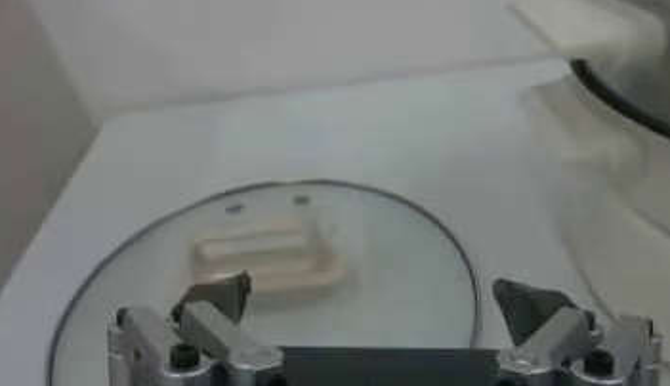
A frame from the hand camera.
The z-distance from the camera to the spot at pixel (367, 176) is 547 millimeters.
The distance between the camera and the spot at pixel (434, 209) comes out to 500 millimeters.
The depth gap between the spot at pixel (667, 20) and the farther spot at pixel (325, 62) is 443 millimeters.
Of the two, the spot at pixel (315, 138) and the spot at pixel (359, 299), the one nearest the camera is the spot at pixel (359, 299).
Relative to the camera, the spot at pixel (401, 117) sits at a depth of 624 millimeters.
distance from the spot at pixel (401, 117) to the spot at pixel (359, 299) is roughly 248 millimeters
